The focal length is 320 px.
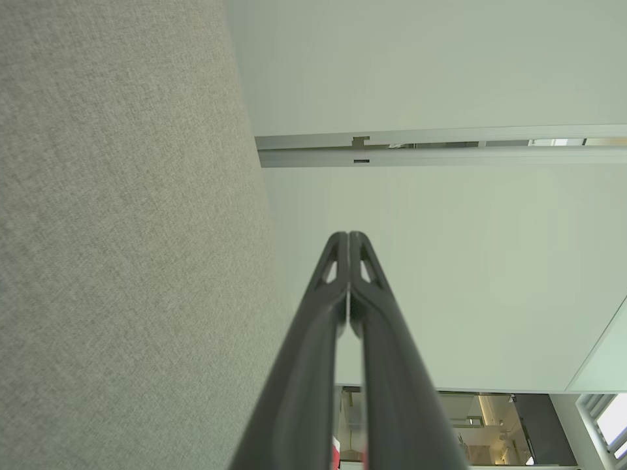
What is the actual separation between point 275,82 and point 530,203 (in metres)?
0.635

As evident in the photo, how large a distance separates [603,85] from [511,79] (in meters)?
0.181

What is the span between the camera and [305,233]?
83.4 centimetres

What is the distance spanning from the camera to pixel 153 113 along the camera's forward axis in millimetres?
208

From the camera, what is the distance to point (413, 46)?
54.5 cm

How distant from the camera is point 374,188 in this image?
72.9cm

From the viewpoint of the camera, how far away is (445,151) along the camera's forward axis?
661mm

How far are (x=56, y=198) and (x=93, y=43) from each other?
8.4cm

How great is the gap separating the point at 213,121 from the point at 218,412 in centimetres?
25.8

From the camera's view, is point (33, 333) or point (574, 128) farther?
point (574, 128)

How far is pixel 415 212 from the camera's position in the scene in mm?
754

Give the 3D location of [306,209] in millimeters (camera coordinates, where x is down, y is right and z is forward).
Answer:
(-64, -14, 790)

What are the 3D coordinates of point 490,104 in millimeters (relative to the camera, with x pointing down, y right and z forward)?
(-257, 349, 585)

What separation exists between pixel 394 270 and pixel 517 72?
53.8 centimetres

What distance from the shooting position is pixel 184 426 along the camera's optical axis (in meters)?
0.241

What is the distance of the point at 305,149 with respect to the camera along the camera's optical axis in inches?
27.55

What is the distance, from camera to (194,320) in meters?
0.254

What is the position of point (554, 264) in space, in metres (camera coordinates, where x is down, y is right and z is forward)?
(0.080, 0.653, 0.800)

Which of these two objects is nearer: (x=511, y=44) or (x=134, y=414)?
(x=134, y=414)

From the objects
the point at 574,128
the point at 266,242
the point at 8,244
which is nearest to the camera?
the point at 8,244

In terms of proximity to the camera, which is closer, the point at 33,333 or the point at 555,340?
the point at 33,333

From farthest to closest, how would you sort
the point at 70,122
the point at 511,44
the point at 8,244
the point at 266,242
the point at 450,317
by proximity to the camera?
the point at 450,317 → the point at 511,44 → the point at 266,242 → the point at 70,122 → the point at 8,244

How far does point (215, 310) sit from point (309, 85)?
49.5 centimetres
